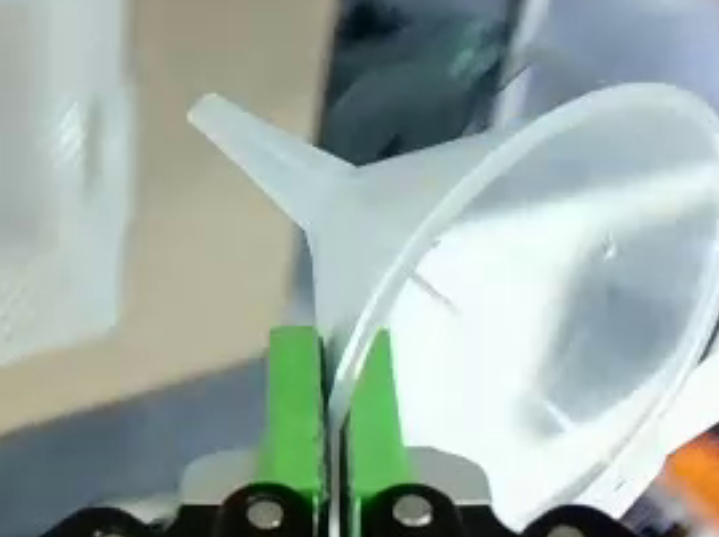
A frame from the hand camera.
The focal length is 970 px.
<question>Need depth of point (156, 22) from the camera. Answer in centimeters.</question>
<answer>roughly 53.4 cm</answer>
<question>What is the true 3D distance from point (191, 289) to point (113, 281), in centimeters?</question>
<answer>roughly 14.1 cm</answer>
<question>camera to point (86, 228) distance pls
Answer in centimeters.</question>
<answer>roughly 53.0 cm</answer>
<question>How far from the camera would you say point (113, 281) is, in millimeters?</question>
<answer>roughly 530 mm</answer>
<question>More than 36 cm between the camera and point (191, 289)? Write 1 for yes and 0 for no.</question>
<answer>1</answer>
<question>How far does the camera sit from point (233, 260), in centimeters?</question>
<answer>roughly 68.0 cm</answer>
